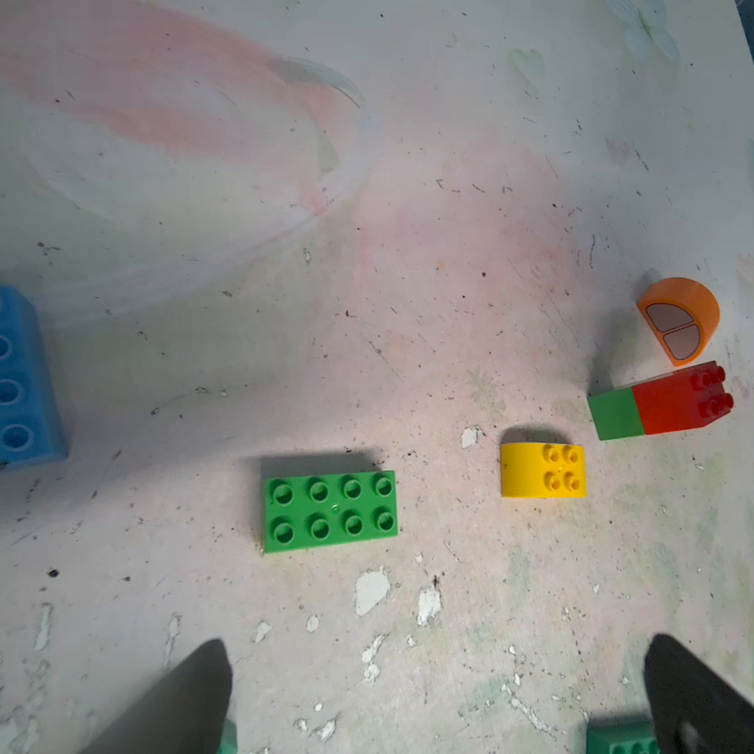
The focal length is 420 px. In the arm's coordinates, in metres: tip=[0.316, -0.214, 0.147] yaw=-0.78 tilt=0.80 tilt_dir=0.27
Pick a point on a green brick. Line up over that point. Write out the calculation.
Green brick: at (335, 509)
Going straight down, the gripper lands at: (314, 561)
Offset right in the image ≈ 0.004 m
Offset up in the image ≈ 0.025 m
Image right, in the arm's axes = (cos(yaw), sin(yaw)) = (cos(-0.78), sin(-0.78)) = (0.711, -0.703)
Image up, in the arm's axes = (-sin(yaw), cos(yaw)) = (0.703, 0.711)
Move = offset right × image right + offset up × image up = 0.004 × (0.711, -0.703) + 0.025 × (0.703, 0.711) = (0.020, 0.015) m
New position = tip + move = (0.316, -0.214) + (0.020, 0.015) = (0.336, -0.199) m
Length of the move = √(0.020² + 0.015²) = 0.025 m
Already lined up (within 0.02 m)? 0.025 ≥ 0.02, so no
